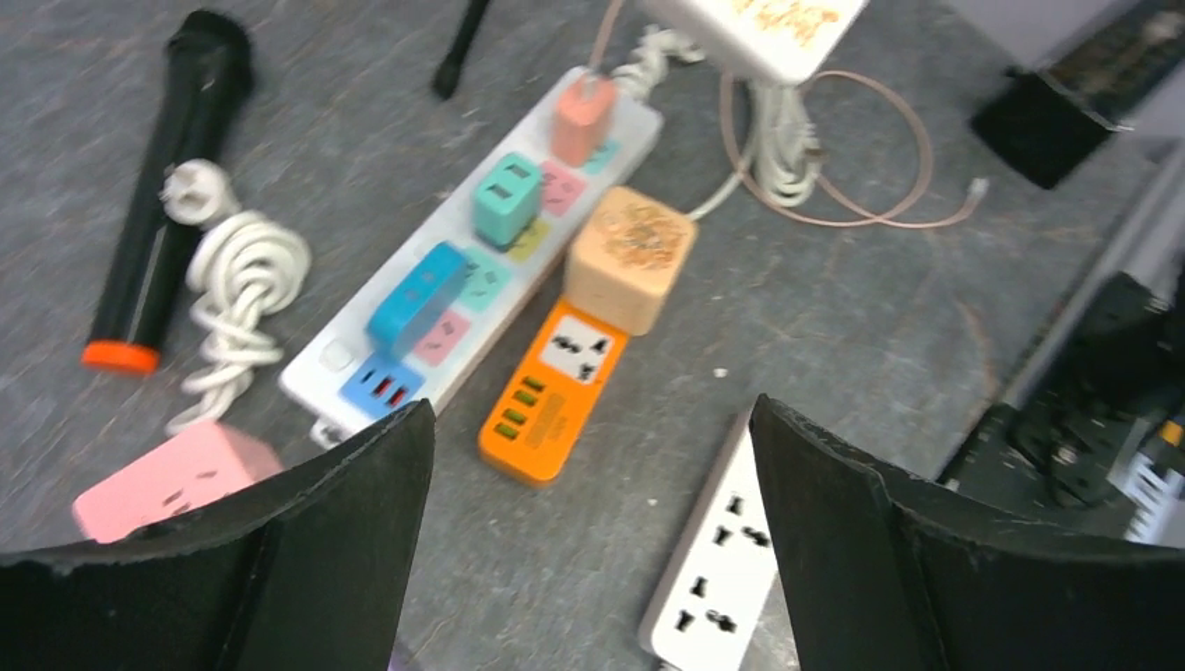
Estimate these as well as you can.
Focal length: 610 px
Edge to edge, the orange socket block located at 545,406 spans 1.9 inches.
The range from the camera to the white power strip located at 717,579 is 12.9 inches.
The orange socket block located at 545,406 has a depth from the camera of 13.6 inches.
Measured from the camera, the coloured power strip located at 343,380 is 13.1 inches away.
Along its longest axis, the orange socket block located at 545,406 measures 4.1 inches.
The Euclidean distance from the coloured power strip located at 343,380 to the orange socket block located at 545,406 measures 4.4 inches.
